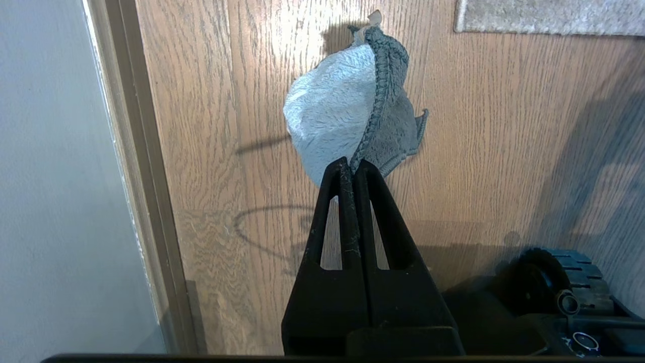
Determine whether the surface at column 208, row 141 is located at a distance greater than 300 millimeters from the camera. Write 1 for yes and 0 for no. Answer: 1
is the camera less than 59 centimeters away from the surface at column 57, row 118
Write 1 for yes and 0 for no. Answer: 1
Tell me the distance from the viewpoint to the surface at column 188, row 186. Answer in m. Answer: 0.510 meters
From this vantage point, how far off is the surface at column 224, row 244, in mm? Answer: 553 millimeters
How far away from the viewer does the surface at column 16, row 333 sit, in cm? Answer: 29.4 centimeters
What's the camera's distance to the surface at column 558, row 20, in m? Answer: 0.394 meters
